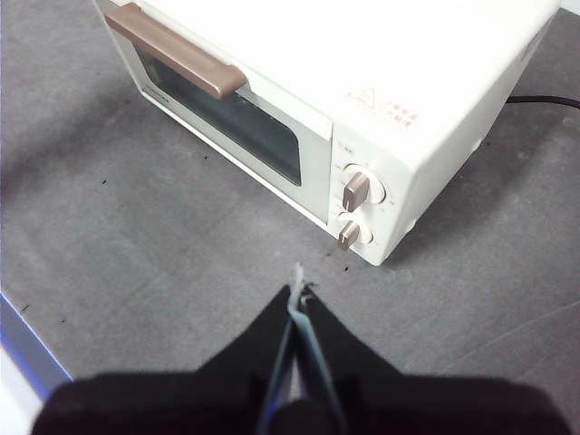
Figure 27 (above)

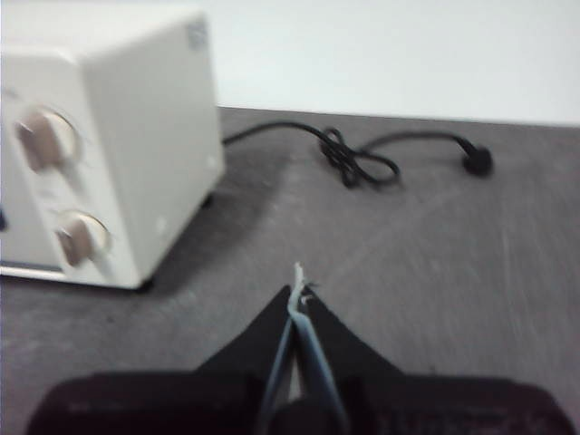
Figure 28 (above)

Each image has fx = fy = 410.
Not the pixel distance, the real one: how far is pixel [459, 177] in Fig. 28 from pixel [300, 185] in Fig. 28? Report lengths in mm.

about 203mm

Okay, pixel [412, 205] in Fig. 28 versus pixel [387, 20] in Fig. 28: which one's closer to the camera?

pixel [412, 205] in Fig. 28

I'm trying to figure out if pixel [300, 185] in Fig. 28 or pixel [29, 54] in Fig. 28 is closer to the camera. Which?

pixel [29, 54] in Fig. 28

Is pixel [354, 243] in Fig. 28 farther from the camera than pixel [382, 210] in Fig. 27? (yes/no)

yes

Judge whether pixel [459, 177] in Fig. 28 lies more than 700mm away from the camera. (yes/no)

no

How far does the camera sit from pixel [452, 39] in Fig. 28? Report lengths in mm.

about 630mm

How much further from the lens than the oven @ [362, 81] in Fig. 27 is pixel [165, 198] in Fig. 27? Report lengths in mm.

about 198mm

